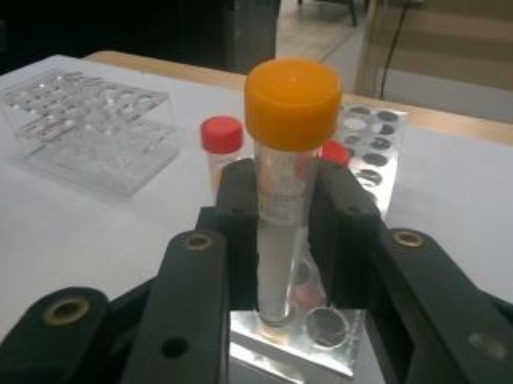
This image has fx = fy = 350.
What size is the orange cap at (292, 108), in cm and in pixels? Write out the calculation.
True span ≈ 2.0 cm
Edge pixels: (292, 58), (292, 151)
Apparent span = 151 − 58 = 93 px
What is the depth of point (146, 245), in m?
0.29
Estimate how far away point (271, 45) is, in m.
2.08
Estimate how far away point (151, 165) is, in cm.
35.6
